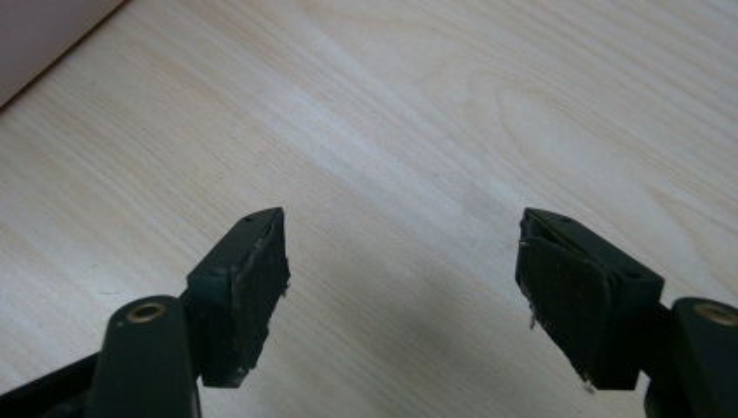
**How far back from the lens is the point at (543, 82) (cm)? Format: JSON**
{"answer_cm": 16}

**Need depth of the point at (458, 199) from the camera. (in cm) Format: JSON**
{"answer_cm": 14}

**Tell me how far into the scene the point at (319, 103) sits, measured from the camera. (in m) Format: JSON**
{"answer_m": 0.15}

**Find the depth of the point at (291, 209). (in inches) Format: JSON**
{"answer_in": 5}

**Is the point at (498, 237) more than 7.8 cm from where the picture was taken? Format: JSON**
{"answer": true}

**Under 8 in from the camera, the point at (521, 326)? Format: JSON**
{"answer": true}

